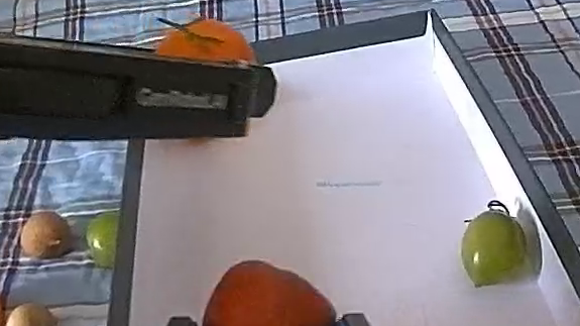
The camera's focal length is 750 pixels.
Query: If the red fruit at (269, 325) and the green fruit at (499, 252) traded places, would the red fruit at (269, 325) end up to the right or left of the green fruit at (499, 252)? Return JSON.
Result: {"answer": "right"}
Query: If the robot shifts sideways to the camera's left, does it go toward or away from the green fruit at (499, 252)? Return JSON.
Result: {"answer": "away from"}
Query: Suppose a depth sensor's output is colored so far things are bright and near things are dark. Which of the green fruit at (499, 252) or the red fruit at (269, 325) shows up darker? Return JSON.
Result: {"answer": "the red fruit"}
